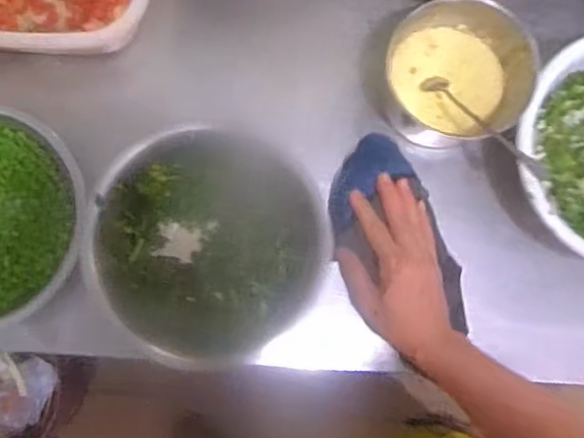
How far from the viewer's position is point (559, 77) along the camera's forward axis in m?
0.674

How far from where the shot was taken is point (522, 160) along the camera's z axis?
64.5 centimetres

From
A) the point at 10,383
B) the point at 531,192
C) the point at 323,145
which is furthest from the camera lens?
the point at 10,383

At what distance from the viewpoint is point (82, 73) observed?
2.427 feet

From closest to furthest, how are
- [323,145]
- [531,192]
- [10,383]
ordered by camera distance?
[531,192], [323,145], [10,383]

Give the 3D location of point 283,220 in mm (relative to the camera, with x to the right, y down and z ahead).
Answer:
(-9, 1, 654)

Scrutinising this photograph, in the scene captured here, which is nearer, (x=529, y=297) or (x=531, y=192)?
(x=531, y=192)

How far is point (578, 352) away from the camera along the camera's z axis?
733mm

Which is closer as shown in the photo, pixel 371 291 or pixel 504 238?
pixel 371 291

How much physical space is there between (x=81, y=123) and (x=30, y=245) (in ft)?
0.648

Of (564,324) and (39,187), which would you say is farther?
(564,324)

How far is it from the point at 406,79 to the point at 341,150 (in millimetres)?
105

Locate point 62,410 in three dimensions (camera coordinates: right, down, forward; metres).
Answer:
(-0.457, 0.381, 1.218)

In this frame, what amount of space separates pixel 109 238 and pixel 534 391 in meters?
0.437

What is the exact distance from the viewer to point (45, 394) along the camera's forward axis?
1203 millimetres

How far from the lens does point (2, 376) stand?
1.171 m

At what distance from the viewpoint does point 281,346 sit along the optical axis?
1150 mm

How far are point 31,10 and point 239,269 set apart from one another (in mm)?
385

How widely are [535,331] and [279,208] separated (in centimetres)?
32.0

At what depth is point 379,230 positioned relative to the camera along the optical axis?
0.661m

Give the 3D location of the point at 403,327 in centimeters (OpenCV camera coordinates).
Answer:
(11.0, 10.8, 64.3)

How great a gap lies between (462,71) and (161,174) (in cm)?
34.1

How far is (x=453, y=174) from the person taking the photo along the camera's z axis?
0.732 metres
